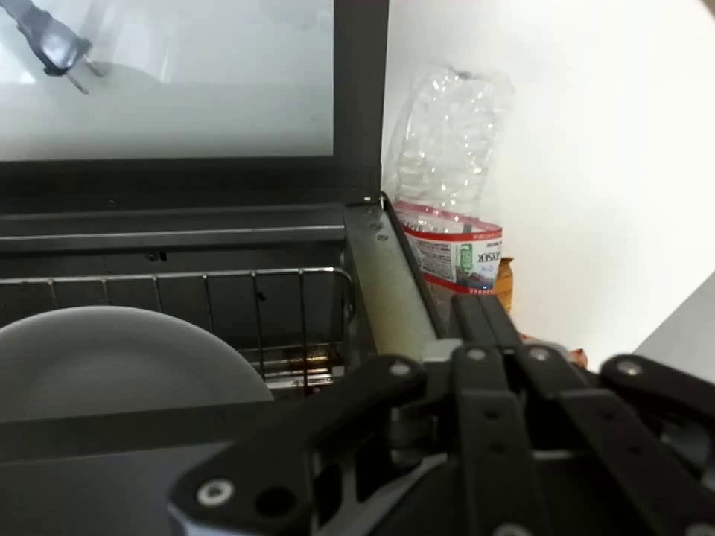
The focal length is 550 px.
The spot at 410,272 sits 0.28 m from the camera.
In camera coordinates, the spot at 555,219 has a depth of 0.39 m.
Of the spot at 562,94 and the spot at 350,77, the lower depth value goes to the spot at 350,77.
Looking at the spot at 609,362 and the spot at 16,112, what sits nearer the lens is the spot at 609,362.
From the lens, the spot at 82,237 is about 0.30 m away.
